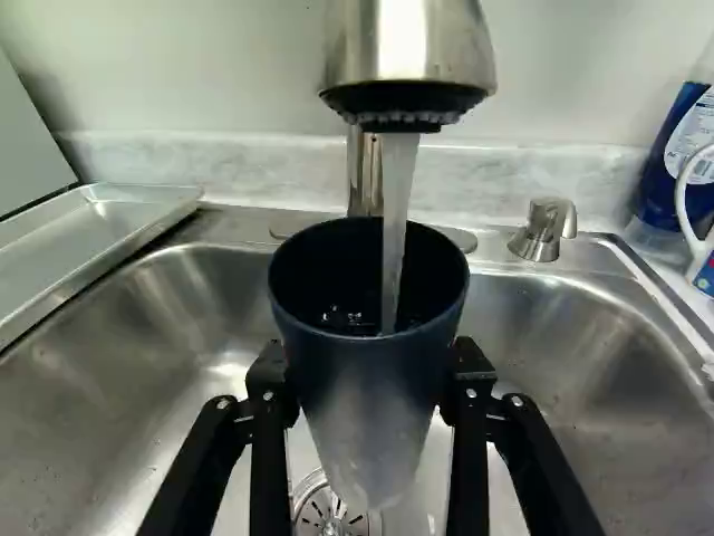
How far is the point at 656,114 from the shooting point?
0.976ft

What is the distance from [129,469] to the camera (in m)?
0.299

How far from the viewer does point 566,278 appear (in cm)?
27.5

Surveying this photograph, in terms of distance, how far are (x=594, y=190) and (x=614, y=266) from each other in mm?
109

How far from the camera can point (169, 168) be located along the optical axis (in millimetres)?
415

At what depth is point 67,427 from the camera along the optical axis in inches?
9.91

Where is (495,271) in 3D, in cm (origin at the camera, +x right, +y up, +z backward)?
(14.0, 0.8, -28.7)

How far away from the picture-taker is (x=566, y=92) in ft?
0.990

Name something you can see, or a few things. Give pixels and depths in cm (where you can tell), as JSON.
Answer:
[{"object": "tray", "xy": [89, 246], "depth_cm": 34.5}, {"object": "dark blue cup", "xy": [374, 391]}, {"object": "faucet", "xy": [407, 56]}, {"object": "steel sink", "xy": [134, 369], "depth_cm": 31.7}]

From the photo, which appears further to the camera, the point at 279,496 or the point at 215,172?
the point at 215,172

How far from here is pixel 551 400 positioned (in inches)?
12.83

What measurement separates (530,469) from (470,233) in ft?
0.908

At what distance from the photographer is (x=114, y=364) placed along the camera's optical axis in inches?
11.66

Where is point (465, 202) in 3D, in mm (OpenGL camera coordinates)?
(138, 107, -369)

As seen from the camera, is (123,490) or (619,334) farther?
(123,490)

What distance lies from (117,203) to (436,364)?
1.844 feet

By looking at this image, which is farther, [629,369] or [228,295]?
[228,295]

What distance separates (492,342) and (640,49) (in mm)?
359
